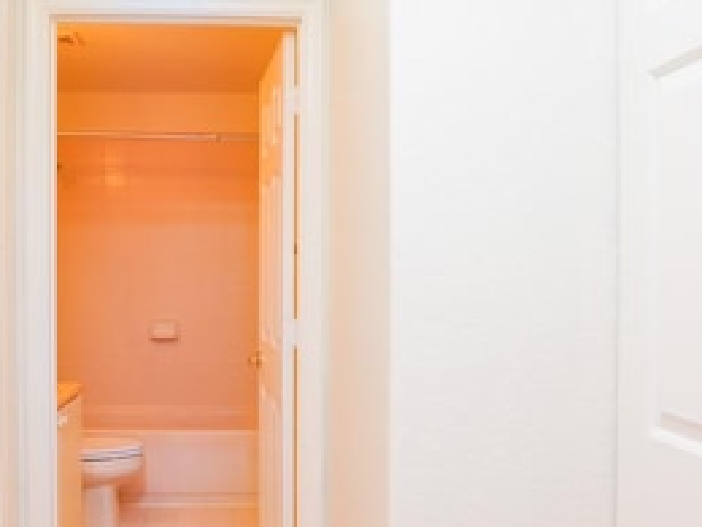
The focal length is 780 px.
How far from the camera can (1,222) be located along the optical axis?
206cm

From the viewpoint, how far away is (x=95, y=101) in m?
4.45

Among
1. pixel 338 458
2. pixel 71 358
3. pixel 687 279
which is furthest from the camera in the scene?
pixel 71 358

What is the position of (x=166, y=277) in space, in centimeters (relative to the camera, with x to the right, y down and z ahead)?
(-112, 9, 455)

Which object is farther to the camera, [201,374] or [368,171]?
[201,374]

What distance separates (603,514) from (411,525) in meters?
0.33

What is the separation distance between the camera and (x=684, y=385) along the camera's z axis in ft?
3.85

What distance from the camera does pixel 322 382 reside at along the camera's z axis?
2.30 m

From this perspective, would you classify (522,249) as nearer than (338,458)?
Yes

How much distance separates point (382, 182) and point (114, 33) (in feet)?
7.98

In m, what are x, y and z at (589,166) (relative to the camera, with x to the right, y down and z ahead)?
(0.39, -0.16, 1.37)

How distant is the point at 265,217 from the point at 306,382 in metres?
0.76

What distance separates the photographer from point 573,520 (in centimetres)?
136

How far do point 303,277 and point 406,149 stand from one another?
105 cm

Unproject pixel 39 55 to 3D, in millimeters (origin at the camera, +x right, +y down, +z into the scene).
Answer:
(-907, -598, 2192)

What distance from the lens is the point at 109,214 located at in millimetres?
4516

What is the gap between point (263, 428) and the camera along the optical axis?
2.91 m

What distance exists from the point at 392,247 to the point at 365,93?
0.47 metres

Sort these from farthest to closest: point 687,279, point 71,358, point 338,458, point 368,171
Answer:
point 71,358 → point 338,458 → point 368,171 → point 687,279

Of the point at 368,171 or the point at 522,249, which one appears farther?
the point at 368,171

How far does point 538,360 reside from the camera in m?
1.35

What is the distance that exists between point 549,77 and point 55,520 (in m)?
1.83

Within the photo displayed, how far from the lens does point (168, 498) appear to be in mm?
4128
